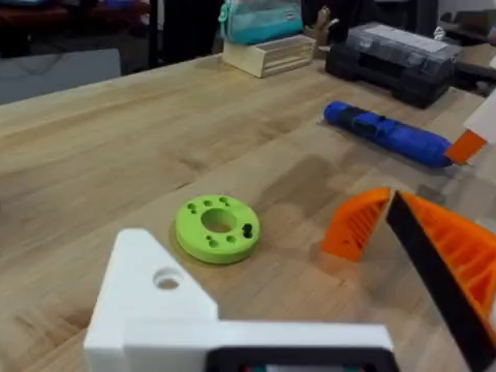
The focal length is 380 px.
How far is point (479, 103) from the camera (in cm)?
80.2
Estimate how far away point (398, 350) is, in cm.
32.1
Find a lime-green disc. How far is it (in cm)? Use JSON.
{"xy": [218, 225], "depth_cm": 41.1}
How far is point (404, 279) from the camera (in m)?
0.39
